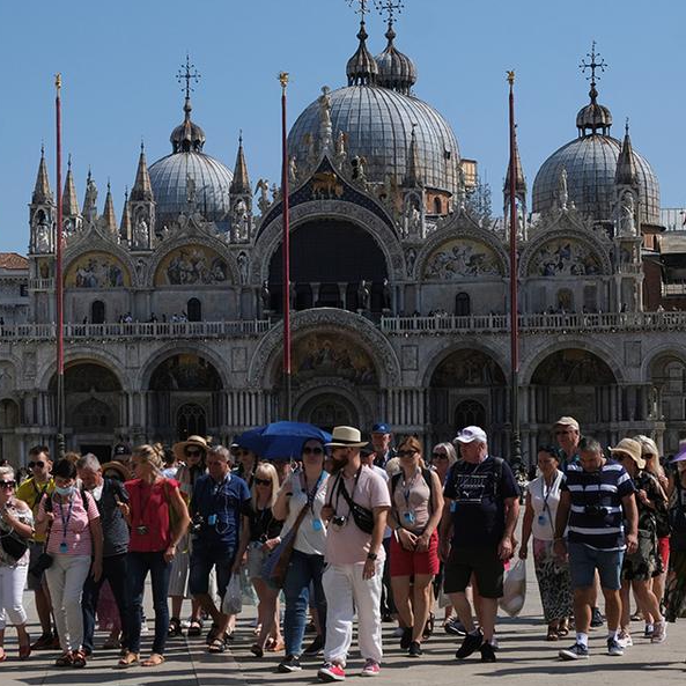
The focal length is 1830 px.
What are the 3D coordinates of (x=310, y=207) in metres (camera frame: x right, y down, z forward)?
(-1.17, -4.90, 66.14)

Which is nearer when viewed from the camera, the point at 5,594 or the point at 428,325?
the point at 5,594

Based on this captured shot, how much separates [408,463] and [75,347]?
49.0 meters

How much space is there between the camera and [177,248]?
67925 millimetres

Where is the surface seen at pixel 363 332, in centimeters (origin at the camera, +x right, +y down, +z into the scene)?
(73, -37, 6426)

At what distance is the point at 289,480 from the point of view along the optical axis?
17962 millimetres

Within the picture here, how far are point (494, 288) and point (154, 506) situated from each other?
48.9 m

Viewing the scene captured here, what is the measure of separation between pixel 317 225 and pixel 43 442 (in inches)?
499

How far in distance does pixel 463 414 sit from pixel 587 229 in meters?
7.99

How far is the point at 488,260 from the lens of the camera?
66033 millimetres

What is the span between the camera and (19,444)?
66127 mm

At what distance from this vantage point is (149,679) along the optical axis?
54.1ft

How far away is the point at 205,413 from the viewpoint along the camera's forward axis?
6772 centimetres

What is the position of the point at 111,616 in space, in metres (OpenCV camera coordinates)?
(-2.49, 2.93, 19.62)

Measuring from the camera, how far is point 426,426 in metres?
64.1

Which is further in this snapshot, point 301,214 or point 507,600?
point 301,214

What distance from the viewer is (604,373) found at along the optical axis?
64.4 metres

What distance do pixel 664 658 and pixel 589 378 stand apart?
47.9 m

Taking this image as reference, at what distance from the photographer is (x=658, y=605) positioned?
1930 centimetres

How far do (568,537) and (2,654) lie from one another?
5684 mm

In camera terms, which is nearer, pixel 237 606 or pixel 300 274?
pixel 237 606
